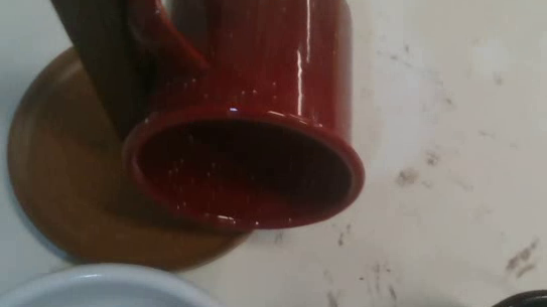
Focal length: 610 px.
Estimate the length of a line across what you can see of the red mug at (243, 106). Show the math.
True size ≈ 8.2 cm
Edge pixels: (148, 106), (351, 106)
Size in the image = 351 − 148 = 203 px
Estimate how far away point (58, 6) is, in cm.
21.5
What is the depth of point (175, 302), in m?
0.267
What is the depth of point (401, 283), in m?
0.340
